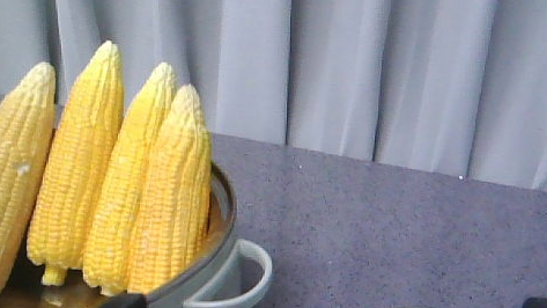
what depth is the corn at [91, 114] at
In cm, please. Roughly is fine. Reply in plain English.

The depth is 44 cm.

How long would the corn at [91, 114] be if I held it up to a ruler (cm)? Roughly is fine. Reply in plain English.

My estimate is 20 cm.

